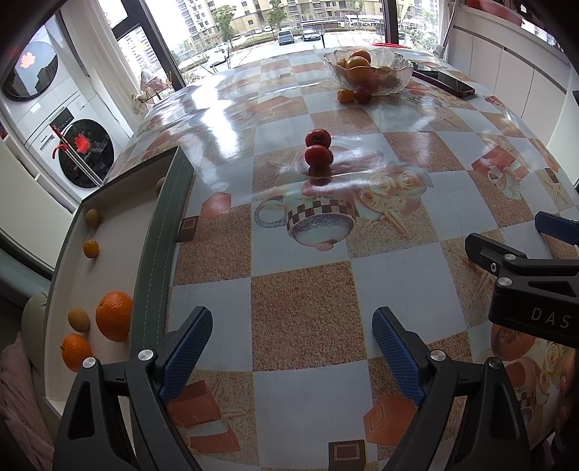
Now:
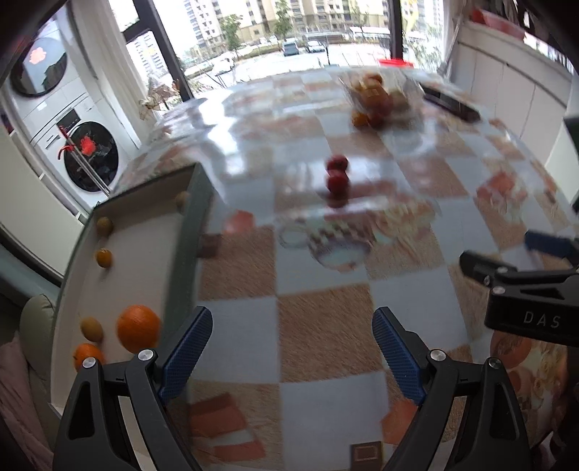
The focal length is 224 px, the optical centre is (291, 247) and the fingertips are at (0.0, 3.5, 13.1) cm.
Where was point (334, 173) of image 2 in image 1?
[314, 147]
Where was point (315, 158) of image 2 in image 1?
[298, 135]
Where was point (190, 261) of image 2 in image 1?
[169, 246]
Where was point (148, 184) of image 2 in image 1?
[132, 173]
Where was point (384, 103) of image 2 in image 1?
[371, 79]
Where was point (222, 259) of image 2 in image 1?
[199, 242]
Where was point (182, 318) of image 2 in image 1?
[160, 305]
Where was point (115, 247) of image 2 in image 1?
[103, 237]
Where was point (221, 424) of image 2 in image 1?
[196, 413]
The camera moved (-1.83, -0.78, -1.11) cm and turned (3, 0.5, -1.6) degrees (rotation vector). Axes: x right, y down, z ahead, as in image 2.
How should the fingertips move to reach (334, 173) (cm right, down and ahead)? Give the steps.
Match in image 1: (314, 147)
Lens distortion: small
Without the rotation = (314, 147) rotated by (-3, -0.5, 1.6) degrees = (314, 161)
Shift in x = 314 − 334 = -20 px
Pixels from centre = 314 − 291 = 23 px
Depth = (focal length × move right − pixels from centre × move ahead) / shift = (224 × (-1.83) − 23 × (-1.11)) / (-20) = (-409.92 − (-25.53)) / (-20) = -384.39 / (-20) = 19.2 cm
Right of the camera ≈ 3.8 cm
Down from the camera ≈ -6.7 cm
From the fingertips = (right, down, depth) − fingertips = (3.8, -6.7, 19.2) − (0.0, 3.5, 13.1) = (3.8, -10.2, 6.1) cm
Between the fingers? no
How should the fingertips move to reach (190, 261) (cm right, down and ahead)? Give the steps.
Match in image 1: (169, 246)
Lens distortion: too large to triangulate
Depth ≈ 17.1 cm
Right of the camera ≈ -8.3 cm
Down from the camera ≈ 1.1 cm
From the fingertips = (right, down, depth) − fingertips = (-8.3, 1.1, 17.1) − (0.0, 3.5, 13.1) = (-8.3, -2.4, 4.0) cm
Between the fingers? no
